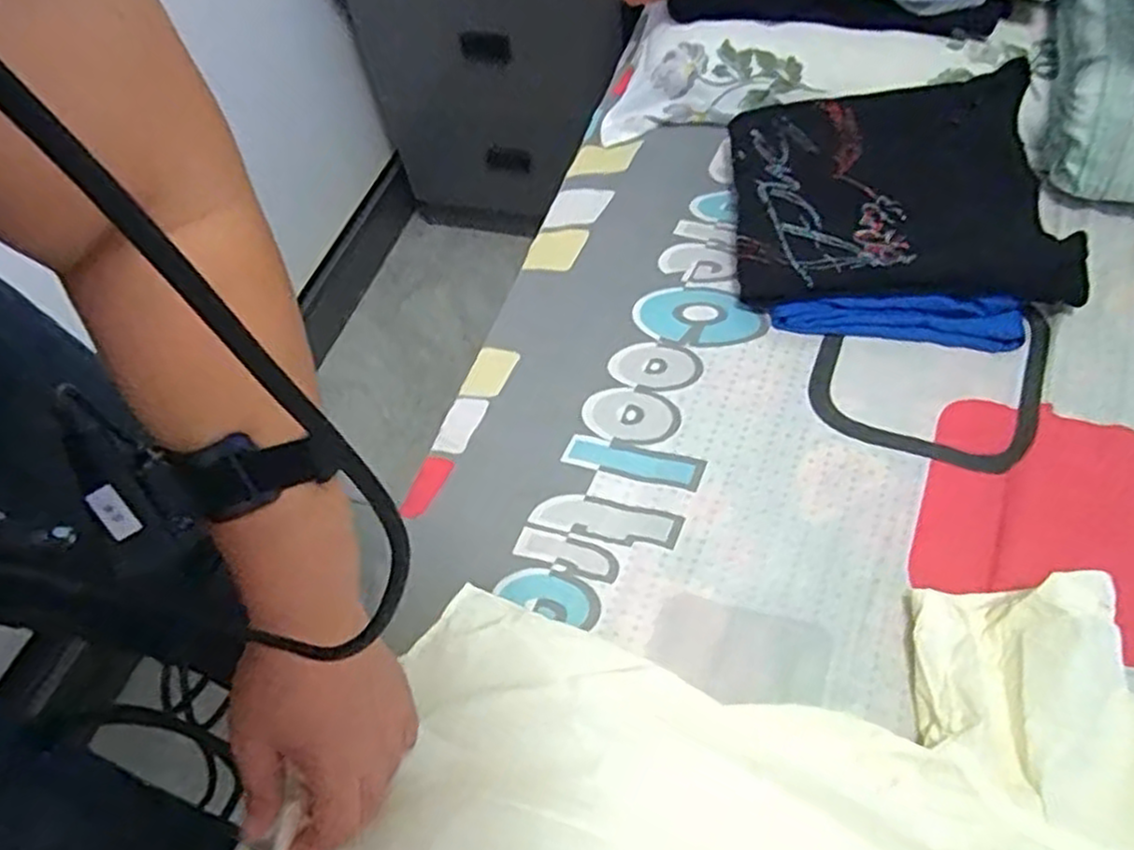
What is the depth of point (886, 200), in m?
0.66
